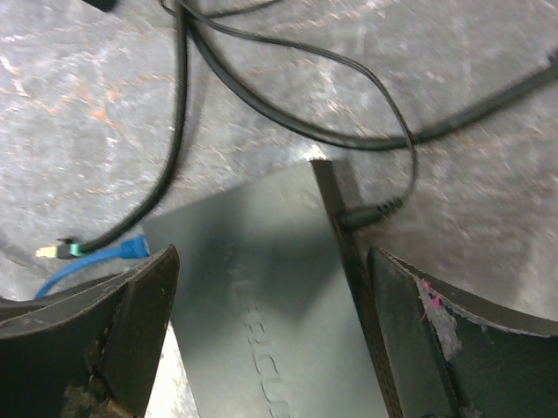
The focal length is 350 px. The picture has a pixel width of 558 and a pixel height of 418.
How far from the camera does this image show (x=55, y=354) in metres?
0.067

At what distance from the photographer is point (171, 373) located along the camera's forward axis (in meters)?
0.217

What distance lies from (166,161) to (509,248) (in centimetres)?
16.7

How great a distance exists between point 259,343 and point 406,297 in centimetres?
7.5

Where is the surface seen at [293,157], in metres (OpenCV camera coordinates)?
(0.007, -0.025, 0.164)

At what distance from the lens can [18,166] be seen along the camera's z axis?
26.4 centimetres

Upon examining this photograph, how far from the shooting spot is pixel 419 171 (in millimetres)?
141

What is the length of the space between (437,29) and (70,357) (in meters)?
0.158

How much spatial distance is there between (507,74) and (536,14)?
0.020 metres

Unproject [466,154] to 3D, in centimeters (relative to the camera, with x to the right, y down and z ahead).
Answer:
(7.3, -2.1, 13.3)

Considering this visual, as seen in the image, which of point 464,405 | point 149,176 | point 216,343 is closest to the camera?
point 464,405

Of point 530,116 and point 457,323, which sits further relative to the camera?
point 530,116

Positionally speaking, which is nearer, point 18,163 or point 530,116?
point 530,116

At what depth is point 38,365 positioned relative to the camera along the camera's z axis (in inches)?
2.46

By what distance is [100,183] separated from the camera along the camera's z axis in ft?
0.739

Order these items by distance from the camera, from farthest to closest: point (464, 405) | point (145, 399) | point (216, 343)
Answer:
point (216, 343) → point (145, 399) → point (464, 405)

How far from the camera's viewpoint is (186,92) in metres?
0.186

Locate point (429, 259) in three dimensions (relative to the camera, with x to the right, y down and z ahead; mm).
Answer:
(63, 21, 143)

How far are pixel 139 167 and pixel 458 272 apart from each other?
17.9cm

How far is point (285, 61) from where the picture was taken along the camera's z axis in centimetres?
16.1

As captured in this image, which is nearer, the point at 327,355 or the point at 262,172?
the point at 327,355

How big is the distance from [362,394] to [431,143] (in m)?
0.105

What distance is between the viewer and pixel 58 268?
25.6 cm
